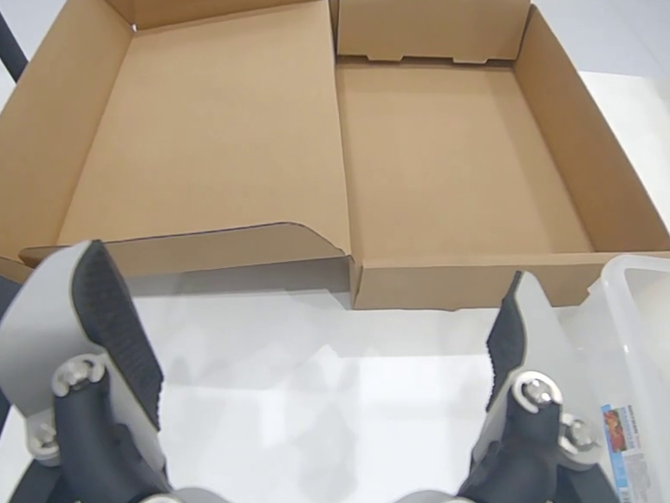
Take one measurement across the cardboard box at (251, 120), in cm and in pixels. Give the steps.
Actual size ≈ 45.9 cm
Edge pixels: (9, 100), (623, 151)
Apparent size = √((623 - 9)² + (151 - 100)²) = 616 px
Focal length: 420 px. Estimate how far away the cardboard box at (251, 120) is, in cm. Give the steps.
Distance = focal length · actual size / apparent size = 420 · 45.9 / 616 = 31.3 cm
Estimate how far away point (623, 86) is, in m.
0.444
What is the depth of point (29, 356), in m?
0.082
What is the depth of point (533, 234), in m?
0.339
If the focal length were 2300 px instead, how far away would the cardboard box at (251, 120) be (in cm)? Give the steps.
Distance = focal length · actual size / apparent size = 2300 · 45.9 / 616 = 171.4 cm
